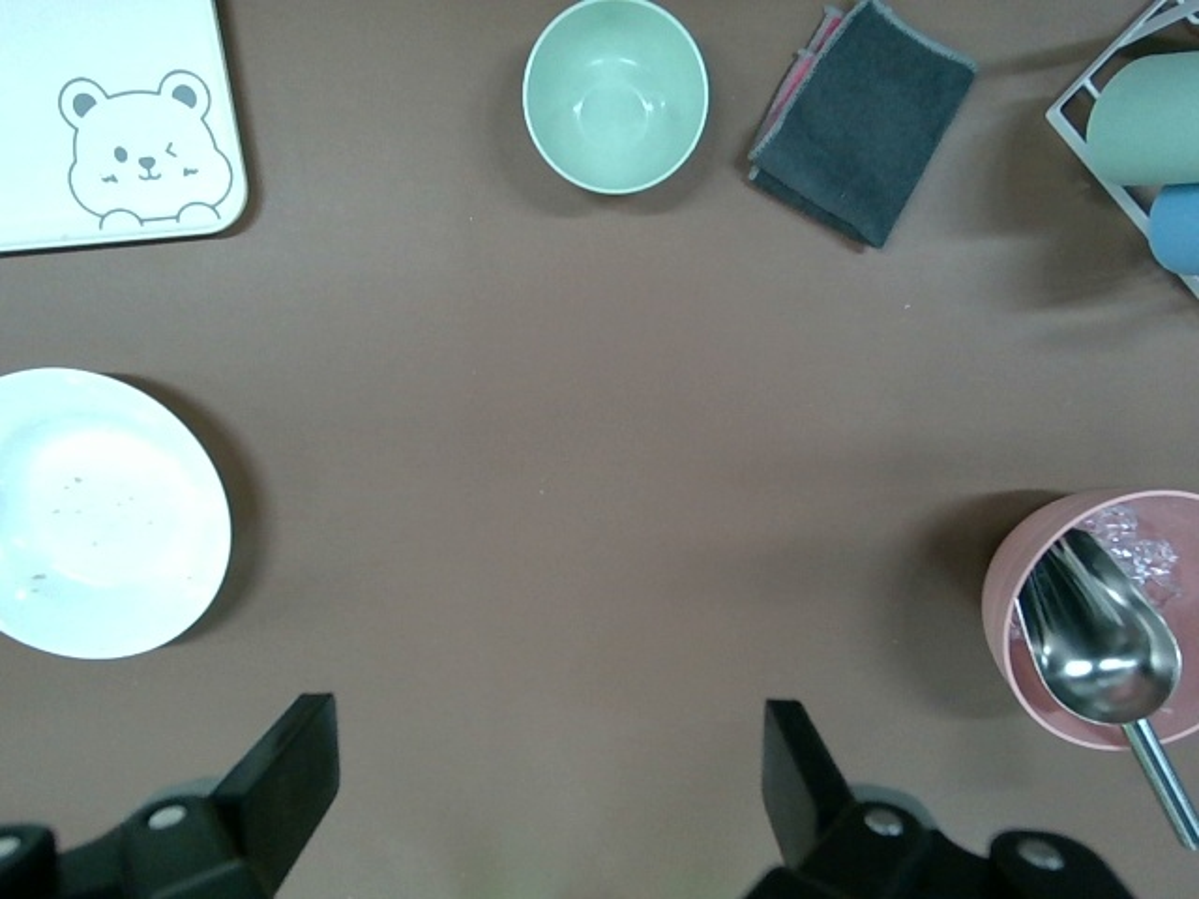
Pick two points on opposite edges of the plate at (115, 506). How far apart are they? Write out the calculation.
Physical size ≈ 21.5 cm
Edges: (116, 381), (116, 656)
Size in pixels = 656 - 381 = 275 px
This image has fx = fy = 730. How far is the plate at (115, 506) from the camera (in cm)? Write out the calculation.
Depth = focal length × physical size / size in pixels = 730 × 21.5 / 275 = 57.1 cm
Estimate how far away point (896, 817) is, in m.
0.104
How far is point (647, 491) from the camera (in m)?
0.575
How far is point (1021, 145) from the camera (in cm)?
52.8
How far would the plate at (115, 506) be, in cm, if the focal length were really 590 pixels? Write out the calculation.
Depth = focal length × physical size / size in pixels = 590 × 21.5 / 275 = 46.1 cm
